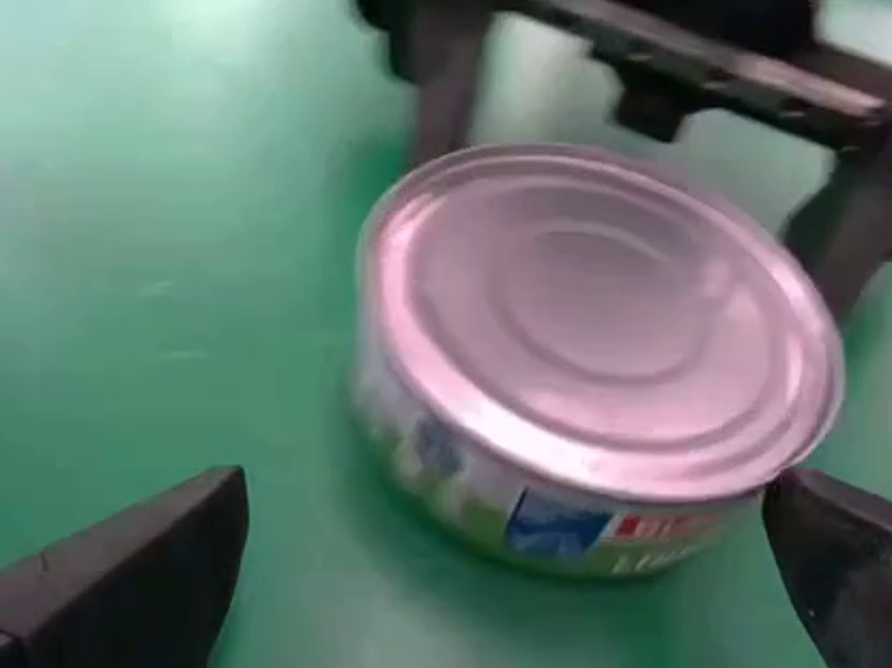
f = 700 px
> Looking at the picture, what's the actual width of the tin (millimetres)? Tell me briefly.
The tin is approximately 81mm in width.
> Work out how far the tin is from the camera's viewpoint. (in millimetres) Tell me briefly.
The estimated depth of the tin from the camera is 111mm.
